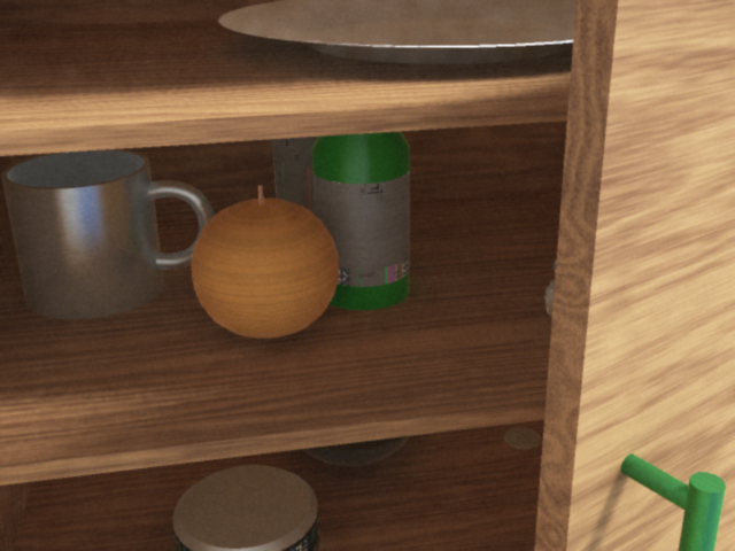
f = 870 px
If I'm looking through this camera, how far away is the bottle at (365, 215), in cm? Just the number.
47.8
If I'm looking through this camera, how far away is the mug at (92, 231), in cm? Just the number.
47.8
If I'm looking through this camera, how far away is the plate at (416, 28), in cm? Just the number.
51.7
If I'm looking through this camera, how far away is pixel (248, 392), in cm? Just the number.
42.0
